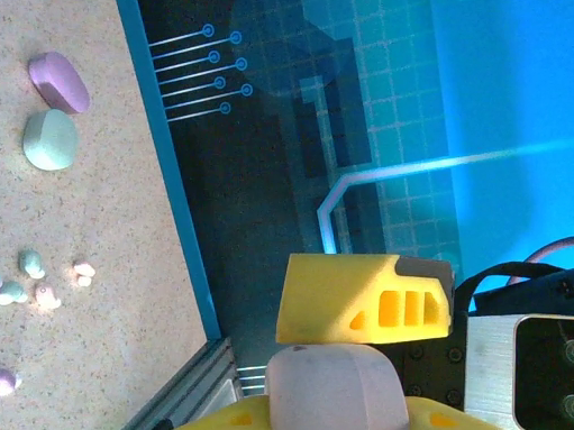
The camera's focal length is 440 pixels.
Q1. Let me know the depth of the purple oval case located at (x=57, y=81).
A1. 0.420 m

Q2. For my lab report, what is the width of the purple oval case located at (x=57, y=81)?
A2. 0.041 m

